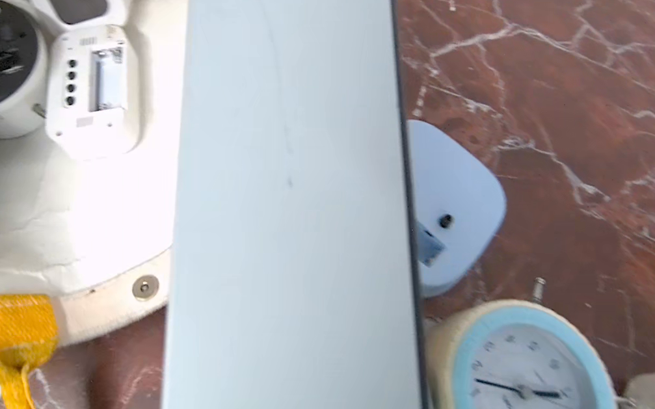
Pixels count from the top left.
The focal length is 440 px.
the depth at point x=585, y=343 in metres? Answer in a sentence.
The camera is separated from point x=585, y=343 by 0.236 m.
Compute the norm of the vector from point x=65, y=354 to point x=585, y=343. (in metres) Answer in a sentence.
As the crow flies, point x=65, y=354 to point x=585, y=343 is 0.287 m.
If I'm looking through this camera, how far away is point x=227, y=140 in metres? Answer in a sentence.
The camera is separated from point x=227, y=140 by 0.077 m.
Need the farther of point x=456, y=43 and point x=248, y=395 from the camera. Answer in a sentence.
Between point x=456, y=43 and point x=248, y=395, the one lying at greater depth is point x=456, y=43.
